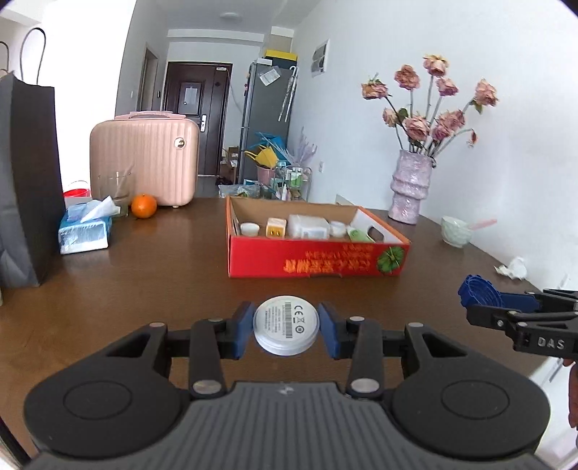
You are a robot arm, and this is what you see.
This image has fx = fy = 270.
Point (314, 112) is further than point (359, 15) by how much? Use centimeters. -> I'd say 92 cm.
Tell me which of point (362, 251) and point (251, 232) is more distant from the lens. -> Point (251, 232), by depth.
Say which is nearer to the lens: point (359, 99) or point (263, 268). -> That's point (263, 268).
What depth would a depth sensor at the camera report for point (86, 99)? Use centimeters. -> That's 189 cm.
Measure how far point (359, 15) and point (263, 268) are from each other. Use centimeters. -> Straight line: 200 cm.
